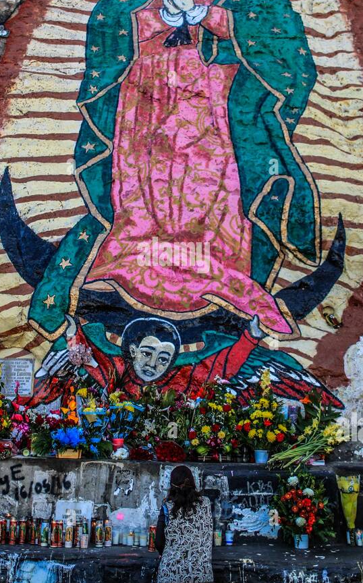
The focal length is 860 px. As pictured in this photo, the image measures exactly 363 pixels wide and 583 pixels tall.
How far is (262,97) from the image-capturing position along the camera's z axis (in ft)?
33.9

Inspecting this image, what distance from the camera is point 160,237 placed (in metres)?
9.89

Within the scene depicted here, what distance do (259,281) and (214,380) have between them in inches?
52.0

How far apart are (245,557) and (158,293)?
3.60 m

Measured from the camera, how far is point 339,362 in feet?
31.1

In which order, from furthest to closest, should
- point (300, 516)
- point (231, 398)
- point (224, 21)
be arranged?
point (224, 21) > point (231, 398) > point (300, 516)

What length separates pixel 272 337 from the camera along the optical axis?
9.55 m

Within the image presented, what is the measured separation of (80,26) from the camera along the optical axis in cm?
1056

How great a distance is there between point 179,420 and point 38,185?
332 cm

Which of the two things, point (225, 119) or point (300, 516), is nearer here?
point (300, 516)

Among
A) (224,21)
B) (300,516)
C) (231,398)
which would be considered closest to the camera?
(300,516)

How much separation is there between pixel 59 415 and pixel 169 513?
280 centimetres

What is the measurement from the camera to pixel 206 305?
9.64 m

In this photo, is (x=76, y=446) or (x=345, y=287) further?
(x=345, y=287)

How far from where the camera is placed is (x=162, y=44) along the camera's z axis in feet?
34.5

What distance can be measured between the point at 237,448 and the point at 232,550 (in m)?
1.29

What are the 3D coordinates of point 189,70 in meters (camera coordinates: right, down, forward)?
(0.09, -2.68, 10.43)

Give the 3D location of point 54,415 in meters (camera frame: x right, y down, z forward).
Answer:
(-1.25, 1.21, 8.44)

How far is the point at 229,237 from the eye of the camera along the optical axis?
9924 mm

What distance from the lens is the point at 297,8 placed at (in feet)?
35.3

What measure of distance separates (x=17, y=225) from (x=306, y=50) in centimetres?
412

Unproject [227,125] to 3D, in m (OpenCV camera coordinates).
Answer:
(0.54, -1.98, 10.28)

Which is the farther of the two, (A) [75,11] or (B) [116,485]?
(A) [75,11]
